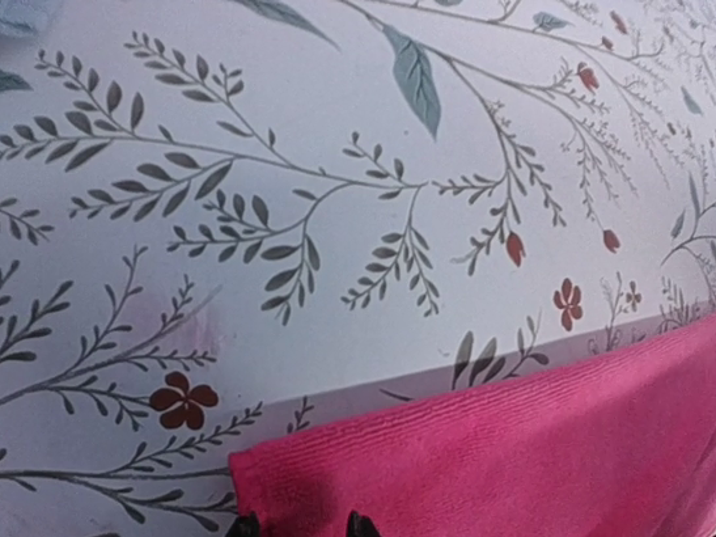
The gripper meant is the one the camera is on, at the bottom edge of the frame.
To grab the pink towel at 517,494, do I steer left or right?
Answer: Right
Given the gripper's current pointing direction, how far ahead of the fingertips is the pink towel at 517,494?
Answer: 2.0 cm
